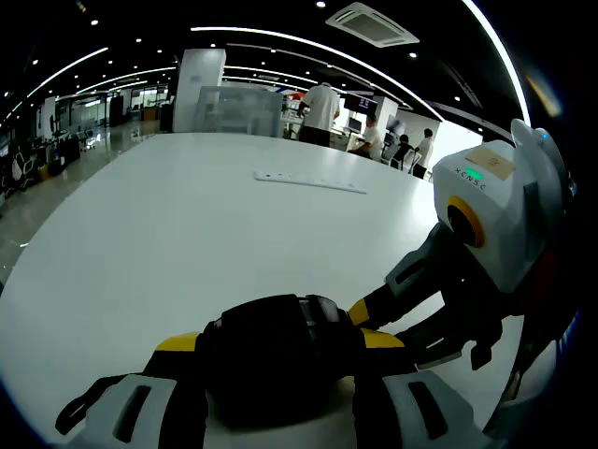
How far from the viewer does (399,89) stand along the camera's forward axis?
12.435 ft

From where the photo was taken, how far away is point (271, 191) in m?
0.363

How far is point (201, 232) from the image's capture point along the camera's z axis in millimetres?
229

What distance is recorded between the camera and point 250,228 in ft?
0.849

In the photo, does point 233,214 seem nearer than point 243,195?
Yes

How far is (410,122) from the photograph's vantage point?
4746 millimetres

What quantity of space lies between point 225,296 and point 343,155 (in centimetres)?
89.2

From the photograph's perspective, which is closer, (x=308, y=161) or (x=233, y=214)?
(x=233, y=214)

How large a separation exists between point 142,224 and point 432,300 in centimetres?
41.1

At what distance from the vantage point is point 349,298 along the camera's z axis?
0.649 ft

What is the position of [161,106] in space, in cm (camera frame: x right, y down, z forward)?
(-333.5, -339.9, 349.1)

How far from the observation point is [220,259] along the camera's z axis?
204 mm

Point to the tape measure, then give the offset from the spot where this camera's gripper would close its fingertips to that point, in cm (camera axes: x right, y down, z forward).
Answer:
(276, 375), offset (-0.9, -0.4, -5.1)

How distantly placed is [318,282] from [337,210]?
192 mm

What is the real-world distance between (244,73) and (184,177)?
6.715 metres

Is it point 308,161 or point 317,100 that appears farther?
point 317,100

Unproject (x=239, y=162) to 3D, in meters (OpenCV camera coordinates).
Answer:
(-0.127, -0.190, 0.468)

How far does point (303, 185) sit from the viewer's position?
0.422 meters
